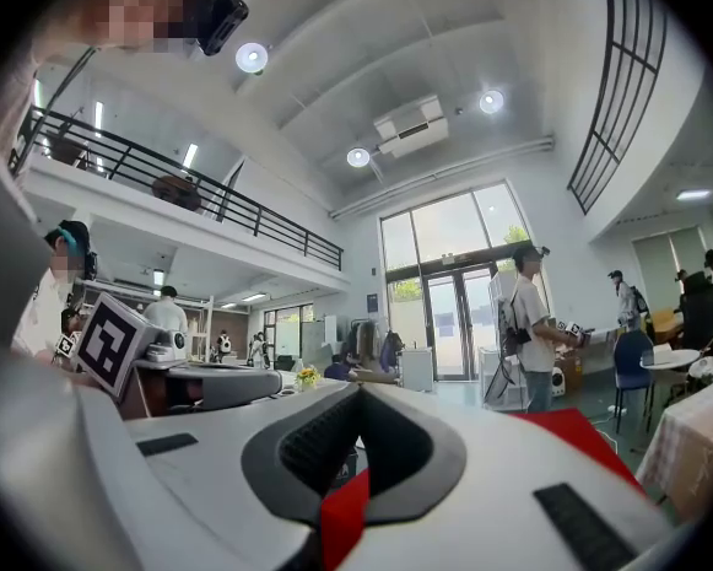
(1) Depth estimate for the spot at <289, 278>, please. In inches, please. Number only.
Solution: 142.6
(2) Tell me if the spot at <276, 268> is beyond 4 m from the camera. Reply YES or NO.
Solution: NO.
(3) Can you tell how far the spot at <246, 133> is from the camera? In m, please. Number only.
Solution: 3.126
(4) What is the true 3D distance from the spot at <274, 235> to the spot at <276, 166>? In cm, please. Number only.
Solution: 174.8
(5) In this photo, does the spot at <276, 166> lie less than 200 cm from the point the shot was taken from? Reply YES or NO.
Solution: NO.
